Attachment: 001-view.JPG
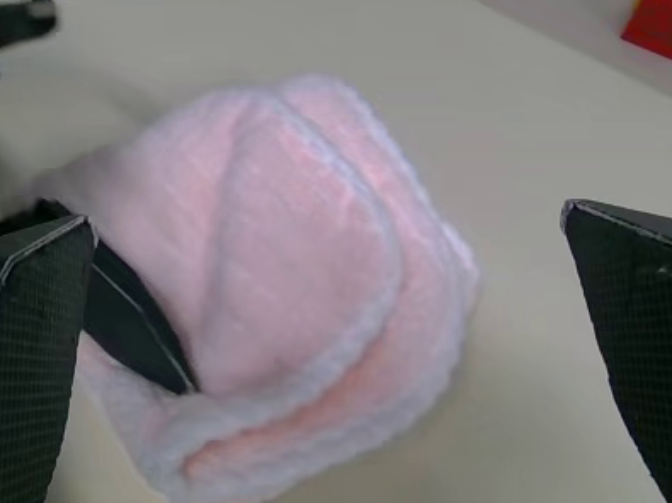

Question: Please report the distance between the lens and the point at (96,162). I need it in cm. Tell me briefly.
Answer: Somewhere near 22.8 centimeters.

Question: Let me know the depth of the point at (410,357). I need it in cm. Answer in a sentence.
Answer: I'd estimate 20.6 centimeters.

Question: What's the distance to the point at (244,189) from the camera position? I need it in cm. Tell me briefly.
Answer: Roughly 20.3 centimeters.

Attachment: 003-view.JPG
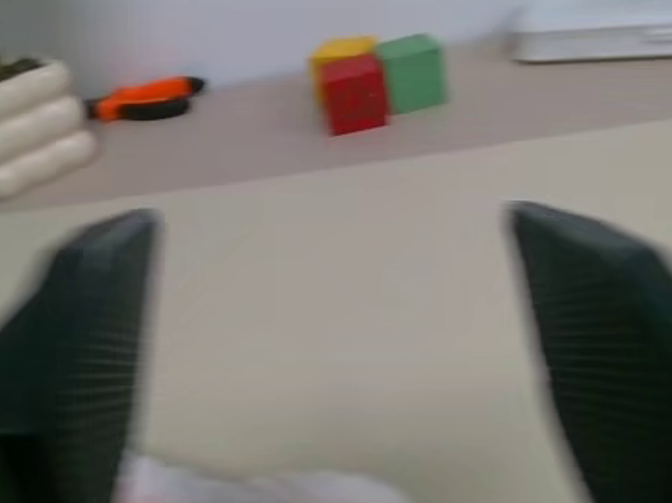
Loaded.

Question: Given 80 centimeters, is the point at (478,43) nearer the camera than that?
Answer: Yes.

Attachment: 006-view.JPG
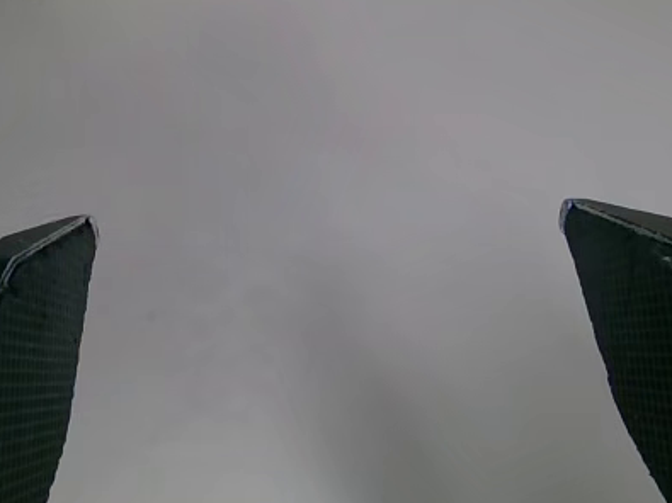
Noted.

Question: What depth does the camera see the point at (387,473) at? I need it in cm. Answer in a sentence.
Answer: The camera is 21.4 centimeters from the point at (387,473).

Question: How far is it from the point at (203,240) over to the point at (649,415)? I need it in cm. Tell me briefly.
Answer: Just about 19.9 centimeters.

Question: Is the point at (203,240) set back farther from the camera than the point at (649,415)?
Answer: Yes.

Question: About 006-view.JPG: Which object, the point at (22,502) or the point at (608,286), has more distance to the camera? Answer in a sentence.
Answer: My answer is the point at (608,286).

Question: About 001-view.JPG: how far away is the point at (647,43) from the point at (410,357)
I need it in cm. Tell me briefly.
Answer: 36.7 centimeters

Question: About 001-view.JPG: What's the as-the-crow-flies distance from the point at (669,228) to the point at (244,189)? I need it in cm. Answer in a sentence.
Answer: I'd say 13.7 centimeters.

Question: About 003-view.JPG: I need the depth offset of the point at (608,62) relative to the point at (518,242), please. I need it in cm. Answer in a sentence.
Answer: It's 35.5 centimeters farther away.

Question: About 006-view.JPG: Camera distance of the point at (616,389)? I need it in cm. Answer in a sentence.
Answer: The camera is 9.3 centimeters from the point at (616,389).

